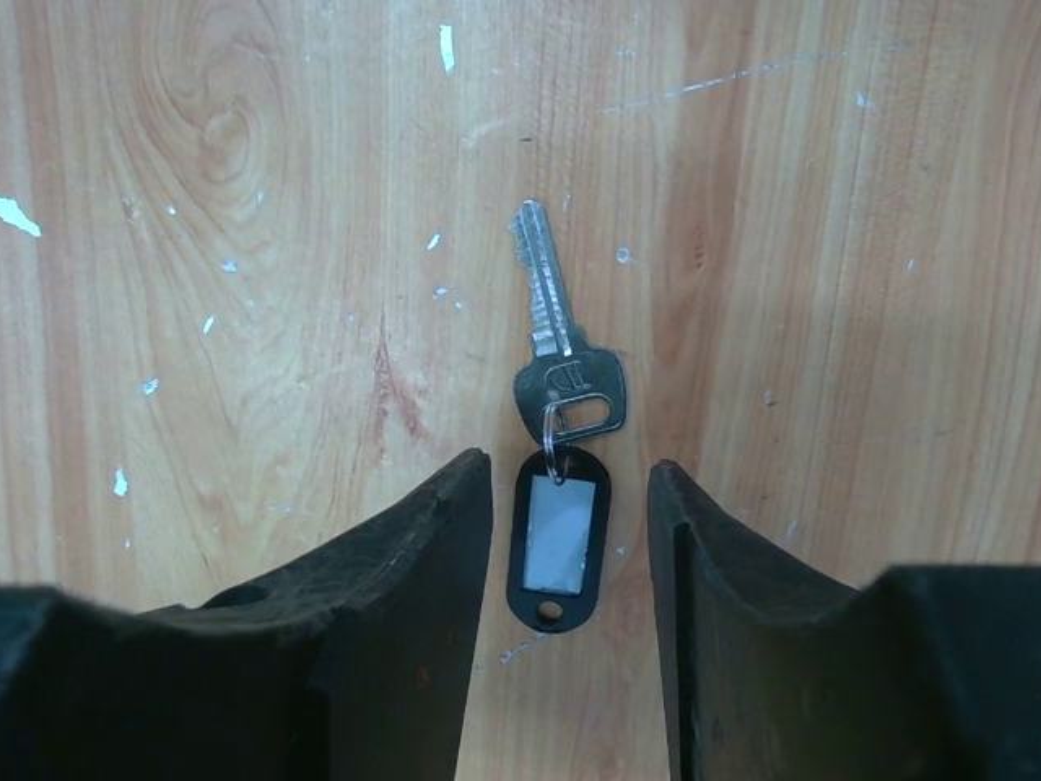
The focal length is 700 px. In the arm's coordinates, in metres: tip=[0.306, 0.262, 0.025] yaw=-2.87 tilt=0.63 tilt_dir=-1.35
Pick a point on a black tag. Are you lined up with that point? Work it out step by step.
Black tag: at (557, 544)
Spot straight below the gripper: (567, 455)
Offset right in the image ≈ -0.002 m
Offset up in the image ≈ -0.022 m
Image right, in the arm's axes = (cos(yaw), sin(yaw)) = (cos(-2.87), sin(-2.87)) = (-0.963, -0.268)
Image up, in the arm's axes = (-sin(yaw), cos(yaw)) = (0.268, -0.963)
Move = offset right × image right + offset up × image up = -0.002 × (-0.963, -0.268) + (-0.022) × (0.268, -0.963) = (-0.004, 0.022) m
Target = tip + move = (0.306, 0.262) + (-0.004, 0.022) = (0.302, 0.284) m
Length of the move = √((-0.004)² + 0.022²) = 0.022 m
Lined up (within 0.02 m)? 0.022 ≥ 0.02, so no
